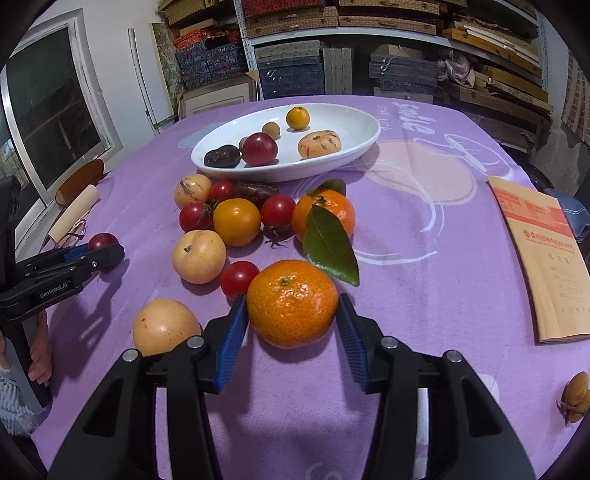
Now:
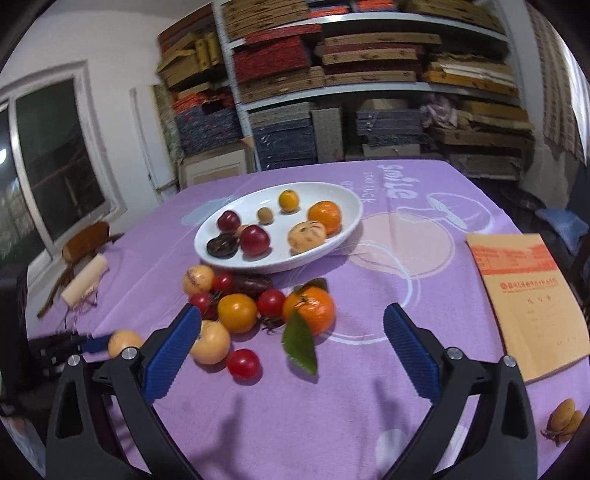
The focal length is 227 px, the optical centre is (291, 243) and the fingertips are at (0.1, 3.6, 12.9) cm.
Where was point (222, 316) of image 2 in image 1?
[219, 224]
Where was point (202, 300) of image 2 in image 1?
[196, 209]
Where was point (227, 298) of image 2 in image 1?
[226, 202]
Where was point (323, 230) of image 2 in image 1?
[339, 141]
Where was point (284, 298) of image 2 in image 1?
[294, 204]
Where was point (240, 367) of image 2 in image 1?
[237, 282]
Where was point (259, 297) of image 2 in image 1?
[264, 204]
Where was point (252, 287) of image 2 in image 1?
[256, 192]
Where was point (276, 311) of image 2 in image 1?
[283, 218]
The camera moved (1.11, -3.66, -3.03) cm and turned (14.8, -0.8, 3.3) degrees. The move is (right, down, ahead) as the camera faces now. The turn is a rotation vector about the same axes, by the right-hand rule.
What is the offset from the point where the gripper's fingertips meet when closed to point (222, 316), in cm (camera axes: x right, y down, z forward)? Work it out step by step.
In image 1: (219, 224)
Lens distortion: too large to triangulate
Estimated depth ~ 19.5 cm
Right of the camera ~ -6.3 cm
Down from the camera ~ 6.7 cm
From the fingertips = (right, down, depth) - fingertips = (-6.3, 6.7, 19.5) - (0.1, 3.6, 12.9) = (-6.4, 3.1, 6.6) cm
Would closing now pinch that exact spot? no
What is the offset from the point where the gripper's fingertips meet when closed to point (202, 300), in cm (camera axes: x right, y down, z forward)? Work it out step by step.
In image 1: (196, 209)
Lens distortion: too large to triangulate
Estimated depth ~ 22.2 cm
Right of the camera ~ -9.4 cm
Down from the camera ~ 6.0 cm
From the fingertips = (right, down, depth) - fingertips = (-9.4, 6.0, 22.2) - (0.1, 3.6, 12.9) = (-9.5, 2.4, 9.3) cm
Would closing now pinch that exact spot? no
